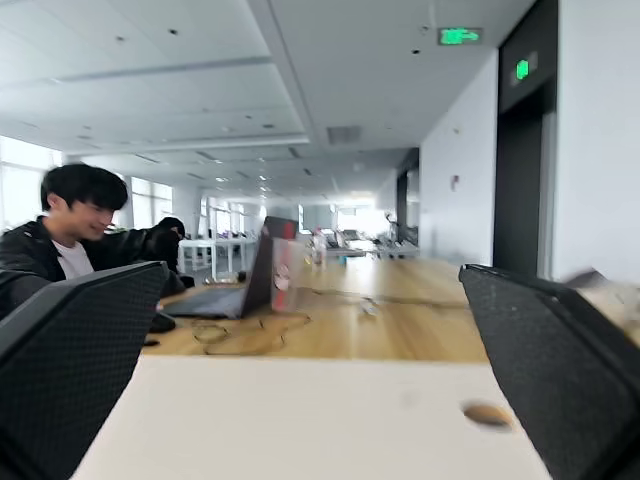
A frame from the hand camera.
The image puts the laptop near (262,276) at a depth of 723 millimeters.
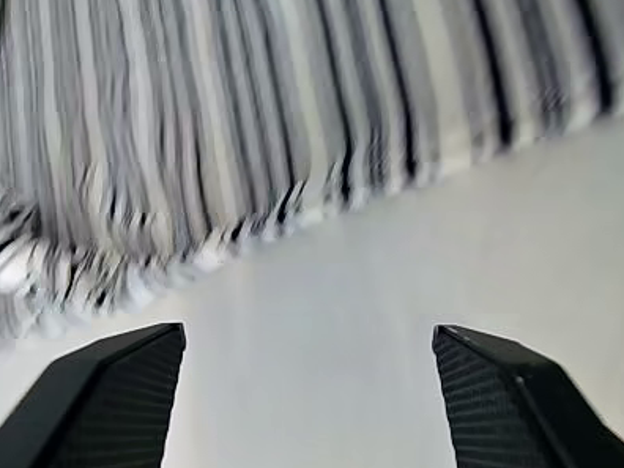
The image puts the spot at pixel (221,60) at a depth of 200 millimeters.
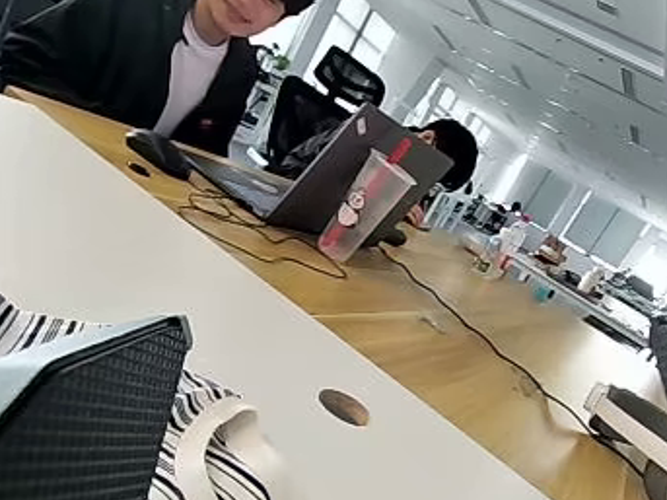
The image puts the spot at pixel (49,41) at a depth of 1175 millimeters.
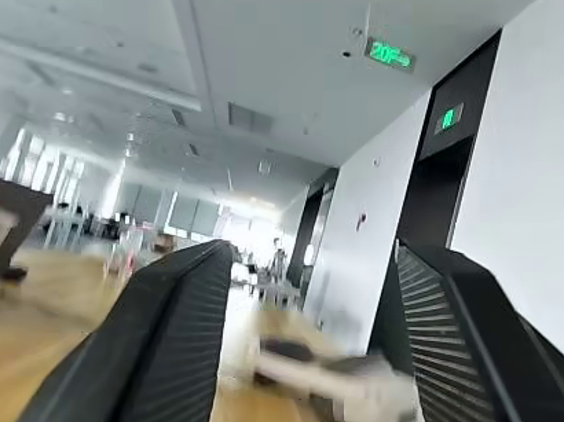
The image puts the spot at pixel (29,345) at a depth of 625 millimeters.
